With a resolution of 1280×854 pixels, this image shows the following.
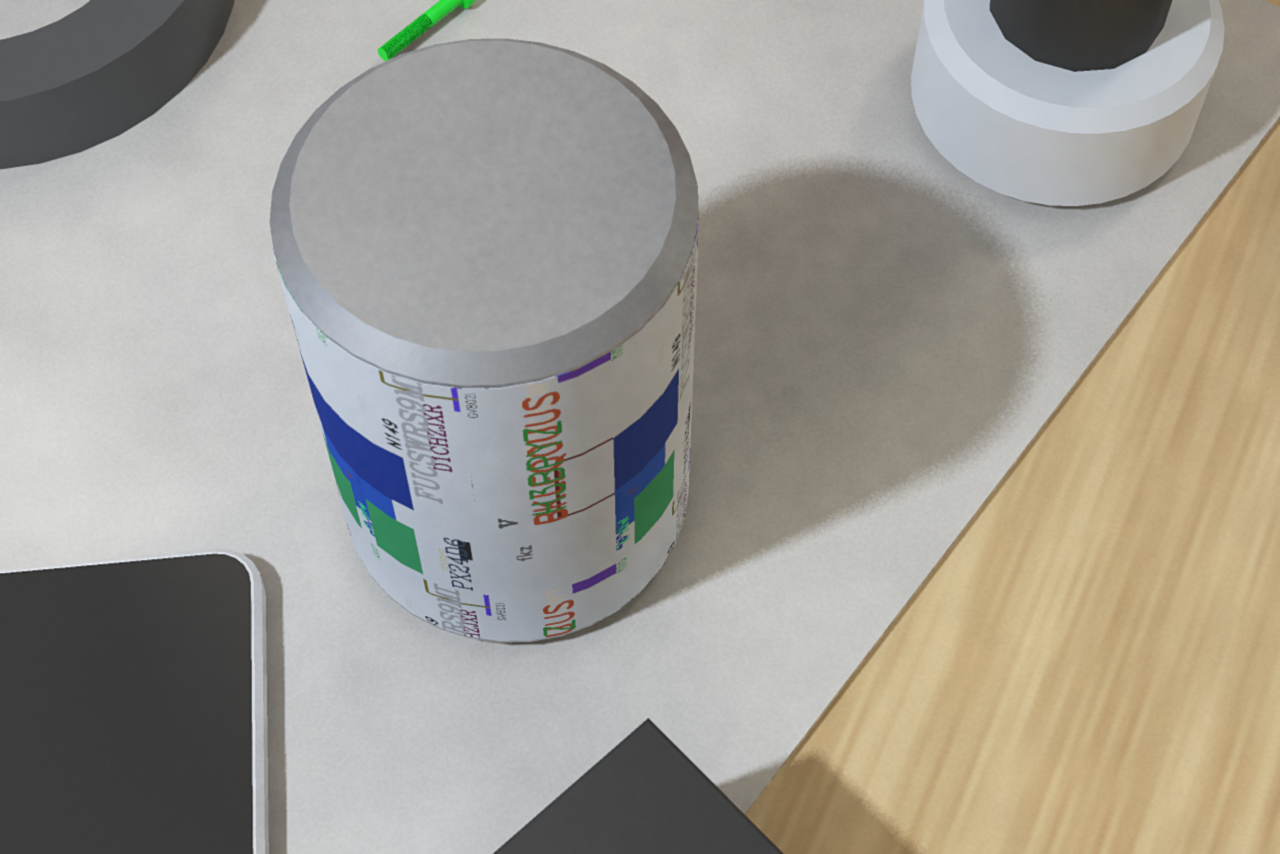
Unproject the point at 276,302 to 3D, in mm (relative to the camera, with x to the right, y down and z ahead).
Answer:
(-84, -29, 469)

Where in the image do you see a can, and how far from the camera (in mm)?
[497,329], 334 mm

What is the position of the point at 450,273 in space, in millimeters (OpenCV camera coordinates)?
(-32, -26, 340)

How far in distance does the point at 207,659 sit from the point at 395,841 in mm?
54

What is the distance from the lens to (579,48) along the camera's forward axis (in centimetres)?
50.7

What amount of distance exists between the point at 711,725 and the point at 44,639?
0.14 meters

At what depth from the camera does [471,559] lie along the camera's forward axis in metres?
0.39

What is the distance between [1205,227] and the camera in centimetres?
48.2

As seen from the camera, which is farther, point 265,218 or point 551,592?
point 265,218

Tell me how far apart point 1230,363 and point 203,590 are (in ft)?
0.77

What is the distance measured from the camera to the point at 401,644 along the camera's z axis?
1.397ft

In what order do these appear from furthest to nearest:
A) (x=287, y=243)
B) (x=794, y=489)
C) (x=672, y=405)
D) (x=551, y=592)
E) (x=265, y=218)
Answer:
(x=265, y=218) > (x=794, y=489) > (x=551, y=592) > (x=672, y=405) > (x=287, y=243)

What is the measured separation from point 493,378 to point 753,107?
7.32 inches

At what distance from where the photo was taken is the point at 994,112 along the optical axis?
0.46 m

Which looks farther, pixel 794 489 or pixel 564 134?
pixel 794 489

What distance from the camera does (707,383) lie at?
45.8cm

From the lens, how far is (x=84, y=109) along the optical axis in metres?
0.48

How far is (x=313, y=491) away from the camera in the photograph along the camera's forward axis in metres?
0.44
